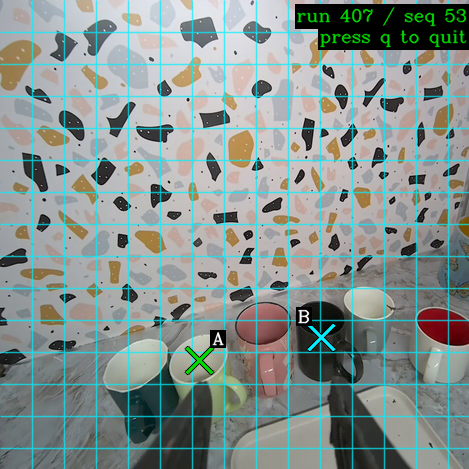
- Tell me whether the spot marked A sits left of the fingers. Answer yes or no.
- yes
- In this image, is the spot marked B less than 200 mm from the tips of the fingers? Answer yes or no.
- no
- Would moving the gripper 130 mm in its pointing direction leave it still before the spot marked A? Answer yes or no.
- yes
